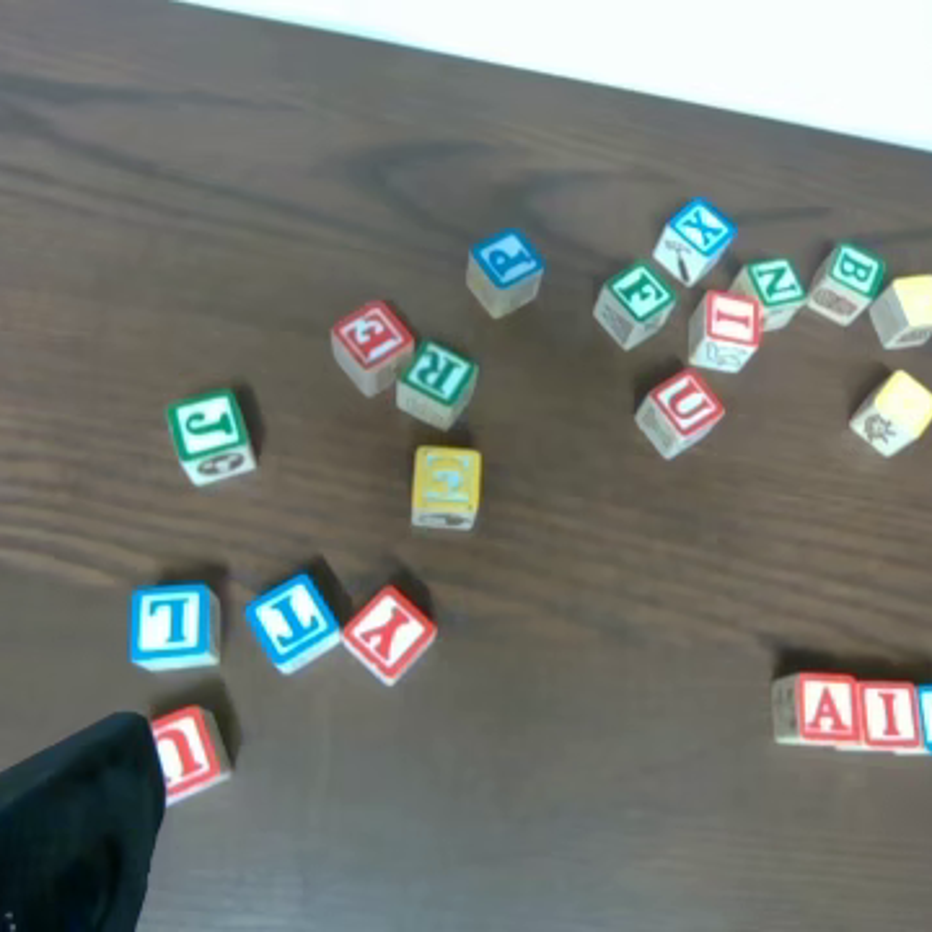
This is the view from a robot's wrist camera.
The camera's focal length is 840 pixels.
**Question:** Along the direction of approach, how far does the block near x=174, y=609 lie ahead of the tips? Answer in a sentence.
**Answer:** Measured along the approach axis, the fingertips are short of the block near x=174, y=609 by 8.5 inches.

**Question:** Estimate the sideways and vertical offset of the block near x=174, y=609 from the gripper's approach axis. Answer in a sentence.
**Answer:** To center the block near x=174, y=609 on the tool axis, the gripper moves 6.3 inches to the left and 5.3 inches down.

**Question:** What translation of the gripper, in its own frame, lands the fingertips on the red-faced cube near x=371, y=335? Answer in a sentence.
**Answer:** The hand-frame displacement from the fingertips to the red-faced cube near x=371, y=335 is 3.6 inches to the left, 2.0 inches down and 12.8 inches forward.

